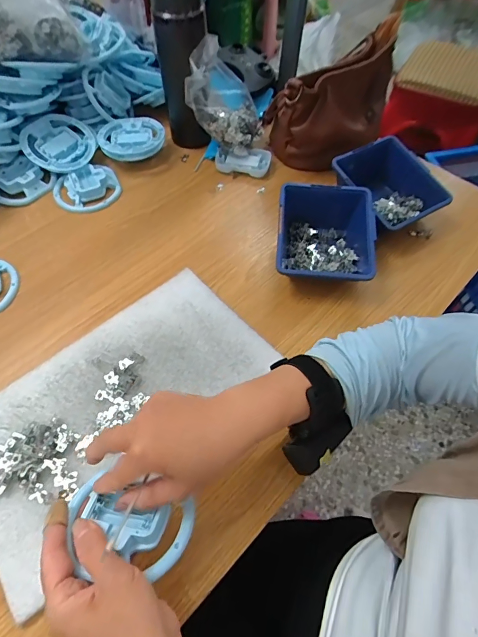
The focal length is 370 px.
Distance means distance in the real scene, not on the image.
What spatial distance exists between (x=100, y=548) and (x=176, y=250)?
14.74 inches

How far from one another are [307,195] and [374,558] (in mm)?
434

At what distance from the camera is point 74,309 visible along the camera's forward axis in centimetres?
47.7

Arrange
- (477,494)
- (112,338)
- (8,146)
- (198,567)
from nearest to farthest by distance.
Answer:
1. (477,494)
2. (198,567)
3. (112,338)
4. (8,146)

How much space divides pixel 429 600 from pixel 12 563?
1.107ft

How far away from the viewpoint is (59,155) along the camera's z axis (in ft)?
1.915

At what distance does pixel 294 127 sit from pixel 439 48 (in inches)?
38.93

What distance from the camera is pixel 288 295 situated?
0.491m

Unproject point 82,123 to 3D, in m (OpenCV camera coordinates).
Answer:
(-0.255, -0.319, 0.606)

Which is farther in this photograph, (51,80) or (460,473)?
(51,80)

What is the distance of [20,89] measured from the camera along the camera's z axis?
546 millimetres

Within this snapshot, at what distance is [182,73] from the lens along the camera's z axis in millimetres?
533

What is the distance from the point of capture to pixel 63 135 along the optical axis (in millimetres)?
594

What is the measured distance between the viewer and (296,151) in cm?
58.3

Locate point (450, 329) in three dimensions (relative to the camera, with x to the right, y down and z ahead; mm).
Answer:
(183, 9, 320)

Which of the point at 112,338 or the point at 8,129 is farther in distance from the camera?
the point at 8,129

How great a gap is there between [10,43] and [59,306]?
1.235ft

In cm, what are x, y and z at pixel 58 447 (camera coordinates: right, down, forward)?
(-18.2, 13.0, 37.4)

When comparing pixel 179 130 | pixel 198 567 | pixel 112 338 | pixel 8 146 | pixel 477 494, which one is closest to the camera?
pixel 477 494

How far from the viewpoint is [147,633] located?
0.776ft

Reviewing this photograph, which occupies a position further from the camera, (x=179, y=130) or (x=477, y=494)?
(x=179, y=130)

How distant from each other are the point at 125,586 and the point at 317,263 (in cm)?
39.6

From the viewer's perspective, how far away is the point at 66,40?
1.782 feet
